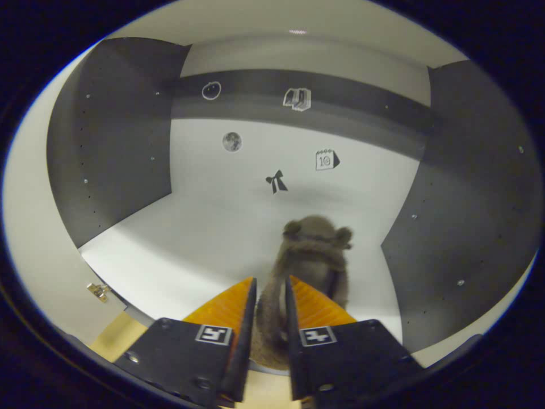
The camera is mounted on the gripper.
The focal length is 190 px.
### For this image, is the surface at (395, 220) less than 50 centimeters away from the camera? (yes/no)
Yes

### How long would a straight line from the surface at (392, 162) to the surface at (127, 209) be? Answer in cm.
Best guess: 48.3 centimeters.

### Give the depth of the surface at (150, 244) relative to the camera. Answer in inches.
9.2 inches from the camera.

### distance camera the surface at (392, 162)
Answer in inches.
The camera is 9.7 inches from the surface at (392, 162).

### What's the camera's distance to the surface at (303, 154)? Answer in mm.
284 millimeters.

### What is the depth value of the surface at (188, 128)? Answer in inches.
Its depth is about 12.3 inches.

